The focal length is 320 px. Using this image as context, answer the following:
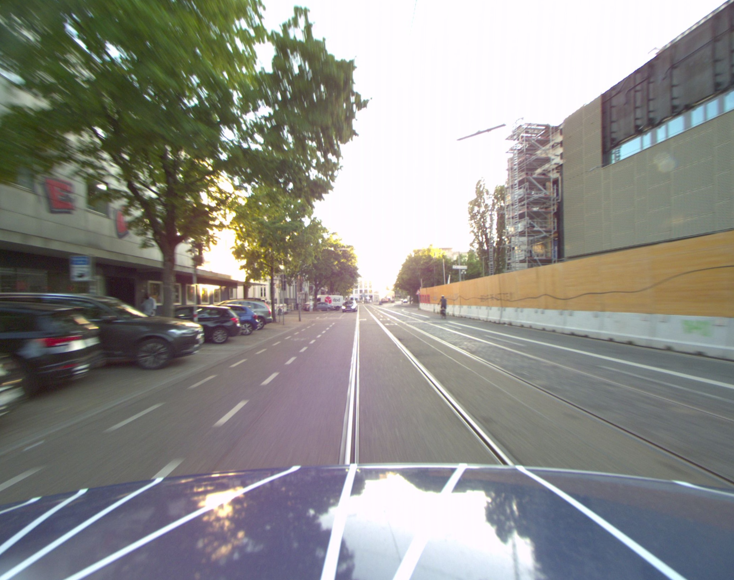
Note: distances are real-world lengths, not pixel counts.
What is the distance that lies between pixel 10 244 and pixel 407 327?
15.9 metres

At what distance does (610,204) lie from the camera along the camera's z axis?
95.8ft

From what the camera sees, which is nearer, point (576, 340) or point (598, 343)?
point (598, 343)

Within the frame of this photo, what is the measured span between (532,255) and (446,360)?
117ft

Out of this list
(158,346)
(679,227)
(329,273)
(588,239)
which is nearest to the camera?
(158,346)

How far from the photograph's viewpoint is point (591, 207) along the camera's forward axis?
3104 centimetres

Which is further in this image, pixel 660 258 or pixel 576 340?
pixel 576 340

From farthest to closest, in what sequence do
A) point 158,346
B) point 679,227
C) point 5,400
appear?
point 679,227, point 158,346, point 5,400

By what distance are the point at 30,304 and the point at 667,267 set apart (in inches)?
628

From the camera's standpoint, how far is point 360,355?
9.66 meters

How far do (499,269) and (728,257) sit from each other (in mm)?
55589

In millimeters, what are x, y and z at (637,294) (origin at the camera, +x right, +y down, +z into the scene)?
(8403, 184, 10466)

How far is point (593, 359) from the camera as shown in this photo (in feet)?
28.5

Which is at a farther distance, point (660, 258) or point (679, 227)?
point (679, 227)

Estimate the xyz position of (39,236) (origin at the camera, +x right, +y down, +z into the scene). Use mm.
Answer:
(-11022, -1799, 10459)

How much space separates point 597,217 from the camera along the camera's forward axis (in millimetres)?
30322

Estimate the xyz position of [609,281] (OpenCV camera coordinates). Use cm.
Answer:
(832, -25, 1153)

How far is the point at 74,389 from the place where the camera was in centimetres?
609

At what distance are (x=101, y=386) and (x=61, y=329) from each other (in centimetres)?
165

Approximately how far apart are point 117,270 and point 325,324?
12195 millimetres

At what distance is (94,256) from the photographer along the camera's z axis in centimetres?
1084

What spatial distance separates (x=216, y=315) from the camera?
12.2m

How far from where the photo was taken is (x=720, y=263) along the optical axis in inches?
318
